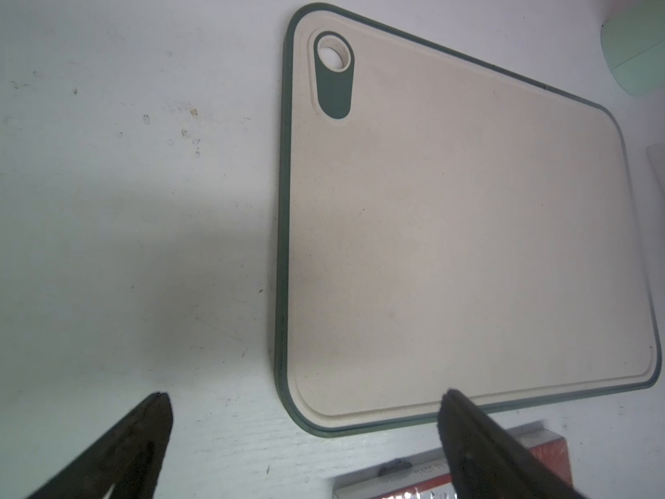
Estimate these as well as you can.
Work out how far pixel <378, 339> is from the camera's viewpoint. Reply in plain English.
19.5 centimetres from the camera.
Distance of pixel <86, 224> relative to the flat red-and-white box @ <409, 475>? Reply in plain English. Don't guess: give "missing" if it isn't shown.
I get 23.7 centimetres.
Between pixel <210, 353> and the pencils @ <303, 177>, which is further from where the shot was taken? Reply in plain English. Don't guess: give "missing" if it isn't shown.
missing
